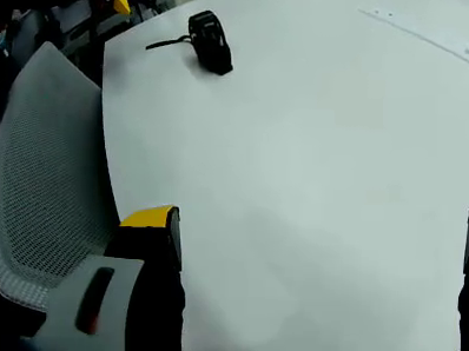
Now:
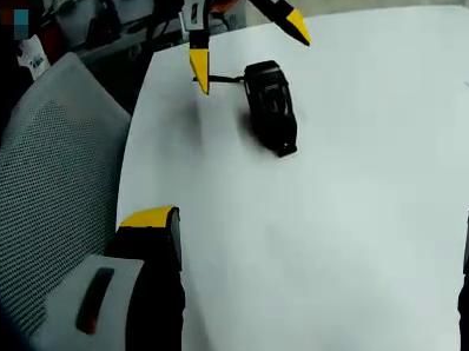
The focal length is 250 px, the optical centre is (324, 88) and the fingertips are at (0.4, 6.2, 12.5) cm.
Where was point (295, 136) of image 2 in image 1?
[230, 59]
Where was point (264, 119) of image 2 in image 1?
[207, 49]
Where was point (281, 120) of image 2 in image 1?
[218, 48]
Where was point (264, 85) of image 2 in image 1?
[203, 24]
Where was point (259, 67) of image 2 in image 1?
[198, 15]
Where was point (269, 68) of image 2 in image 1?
[205, 14]
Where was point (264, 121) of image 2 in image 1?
[208, 51]
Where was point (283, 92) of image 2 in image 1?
[218, 27]
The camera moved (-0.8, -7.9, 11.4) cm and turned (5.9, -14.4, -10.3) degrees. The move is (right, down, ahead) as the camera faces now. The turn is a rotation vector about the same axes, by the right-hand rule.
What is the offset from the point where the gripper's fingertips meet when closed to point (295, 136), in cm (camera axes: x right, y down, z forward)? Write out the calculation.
In image 1: (230, 59)
Lens distortion: too large to triangulate
Estimated depth ≈ 28.4 cm
Right of the camera = (x - centre x) · depth / focal length = (295 - 324) · 28.4 / 250 = -3.3 cm
Down from the camera = (y - centre y) · depth / focal length = (136 - 88) · 28.4 / 250 = 5.5 cm
From the fingertips = (right, down, depth) - fingertips = (-3.3, 5.5, 28.4) - (0.4, 6.2, 12.5) = (-3.7, -0.7, 15.9) cm
Is that point where the fingertips would close? no
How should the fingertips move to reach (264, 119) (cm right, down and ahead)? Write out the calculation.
In image 1: (207, 49)
Lens distortion: too large to triangulate
Estimated depth ≈ 26.9 cm
Right of the camera ≈ -6.6 cm
Down from the camera ≈ 3.4 cm
From the fingertips = (right, down, depth) - fingertips = (-6.6, 3.4, 26.9) - (0.4, 6.2, 12.5) = (-7.0, -2.8, 14.4) cm
Is that point where the fingertips would close? no
